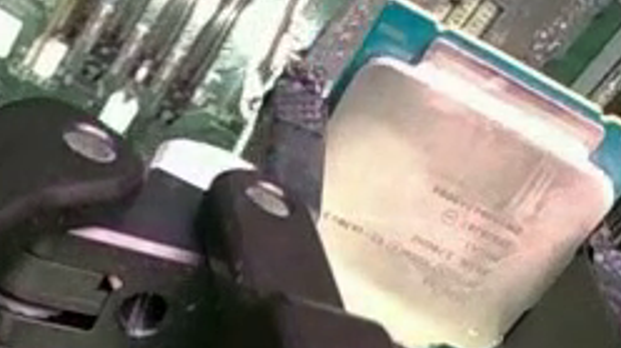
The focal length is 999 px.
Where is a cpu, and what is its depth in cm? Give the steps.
Location: (476, 164)
Edges: (325, 124), (565, 263)
Span in the image = √((565 - 325)² + (263 - 124)²) = 277 px
Actual span ≈ 4.2 cm
Distance from the camera = focal length · actual span / span in the image = 999 · 4.2 / 277 = 15.1 cm
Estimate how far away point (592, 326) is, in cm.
13.9
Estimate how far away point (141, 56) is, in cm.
24.5
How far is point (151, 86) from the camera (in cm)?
24.7
